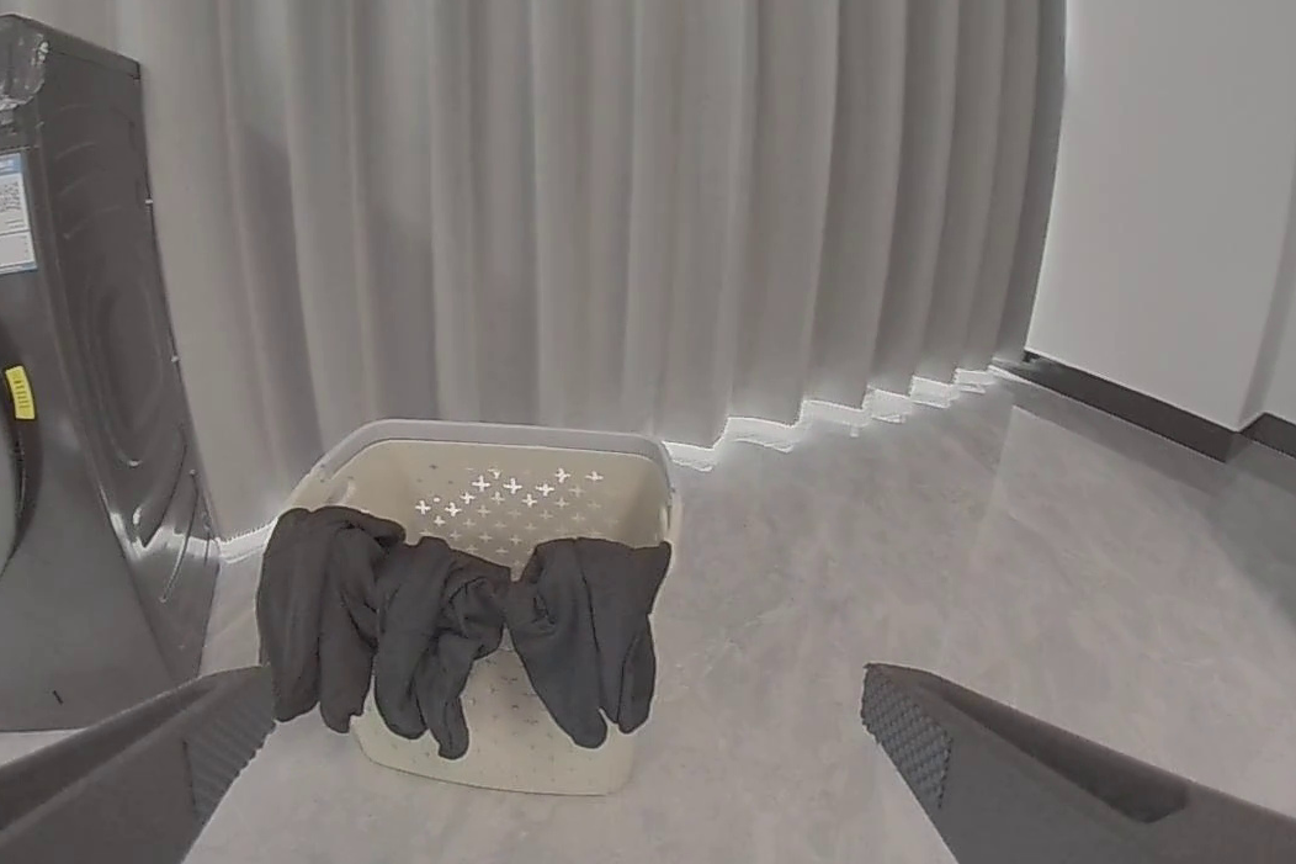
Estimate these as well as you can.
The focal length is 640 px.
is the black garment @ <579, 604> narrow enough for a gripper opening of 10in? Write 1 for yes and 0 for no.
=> 1
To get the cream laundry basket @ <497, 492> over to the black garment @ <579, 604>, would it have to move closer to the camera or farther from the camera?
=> Closer.
